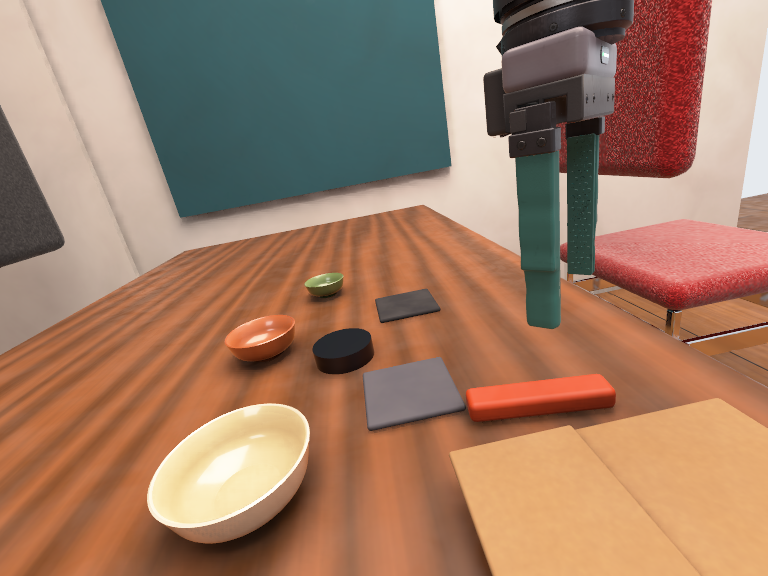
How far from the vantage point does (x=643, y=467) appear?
0.654 ft

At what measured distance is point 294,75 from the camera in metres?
1.57

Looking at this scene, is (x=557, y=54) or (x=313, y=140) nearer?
(x=557, y=54)

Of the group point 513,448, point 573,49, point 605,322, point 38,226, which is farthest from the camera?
point 38,226

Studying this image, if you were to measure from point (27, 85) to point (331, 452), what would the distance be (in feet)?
6.82

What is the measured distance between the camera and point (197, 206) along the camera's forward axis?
1696 mm

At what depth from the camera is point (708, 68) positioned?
1.78 m

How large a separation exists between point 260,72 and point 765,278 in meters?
1.84

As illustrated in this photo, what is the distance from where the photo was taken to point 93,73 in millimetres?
1522

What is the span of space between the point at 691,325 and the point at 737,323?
0.559ft

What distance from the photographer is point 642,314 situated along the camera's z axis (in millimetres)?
1821

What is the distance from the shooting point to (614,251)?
1.21 m

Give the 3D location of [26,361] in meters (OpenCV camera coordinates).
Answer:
(-0.578, 0.119, 0.593)

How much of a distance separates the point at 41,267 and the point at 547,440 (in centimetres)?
227.7

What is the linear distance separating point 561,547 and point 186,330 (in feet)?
1.94

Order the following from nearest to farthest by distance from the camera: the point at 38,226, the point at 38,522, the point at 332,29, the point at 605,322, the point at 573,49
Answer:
the point at 573,49
the point at 38,522
the point at 605,322
the point at 38,226
the point at 332,29

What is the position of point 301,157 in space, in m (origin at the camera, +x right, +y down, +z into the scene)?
(-0.377, -0.596, 1.675)

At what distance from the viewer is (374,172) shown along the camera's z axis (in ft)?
5.68

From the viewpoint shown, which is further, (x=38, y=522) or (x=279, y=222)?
(x=279, y=222)

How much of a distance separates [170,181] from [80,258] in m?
0.58

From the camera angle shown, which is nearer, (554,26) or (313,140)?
(554,26)

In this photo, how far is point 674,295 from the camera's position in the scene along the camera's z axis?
36.33 inches

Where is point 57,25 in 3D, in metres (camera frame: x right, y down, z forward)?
(-1.300, -1.045, 1.459)
